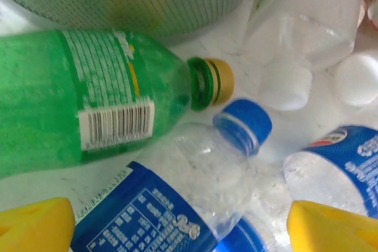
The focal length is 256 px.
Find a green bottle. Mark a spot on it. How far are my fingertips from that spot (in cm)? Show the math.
Where the fingertips would meet: at (180, 212), depth ~ 9.5 cm
Green bottle: at (48, 101), depth ~ 8.8 cm
Forward = object depth - fingertip depth = 8.8 - 9.5 = -0.7 cm
Right of the fingertips ~ -4.6 cm
Down from the fingertips ~ -4.1 cm
Straight-line distance = sqrt(forward**2 + right**2 + down**2) = sqrt((-0.7)**2 + (-4.6)**2 + (-4.1)**2) = 6.2 cm
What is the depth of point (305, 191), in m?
0.13
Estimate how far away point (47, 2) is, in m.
0.12
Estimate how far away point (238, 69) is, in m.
0.19
